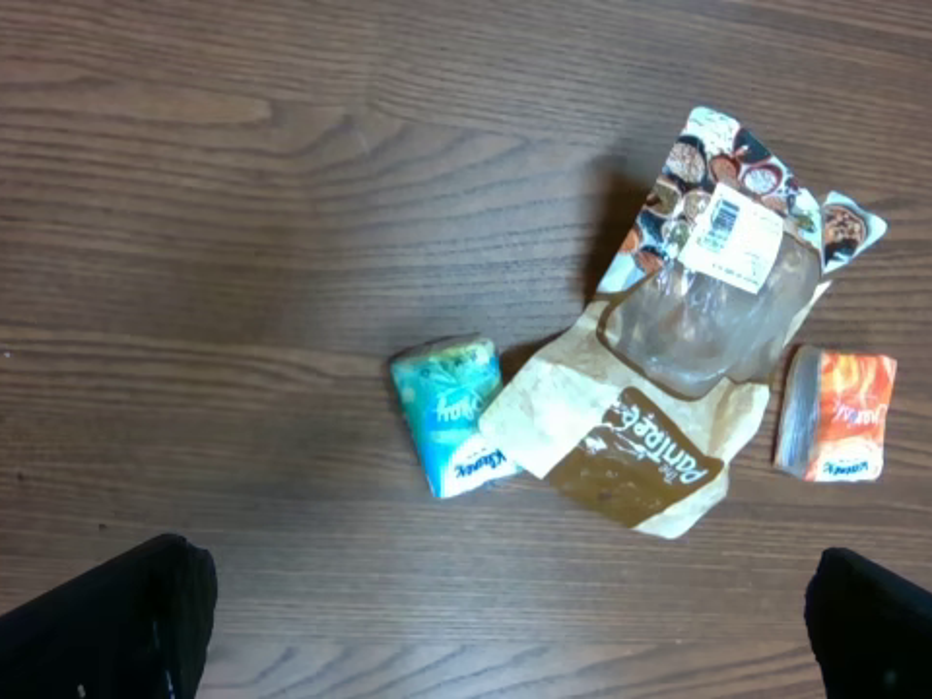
required lateral move for the orange snack bag @ [837, 397]: right
L/R offset from the fingertips to the packet @ [445, 371] (meters; count left as positive): 0.03
TCP approach distance the packet @ [445, 371] (meters): 0.20
TCP approach distance the white barcode label @ [729, 251] (meters): 0.22
depth to the orange snack bag @ [837, 397] (meters): 0.35
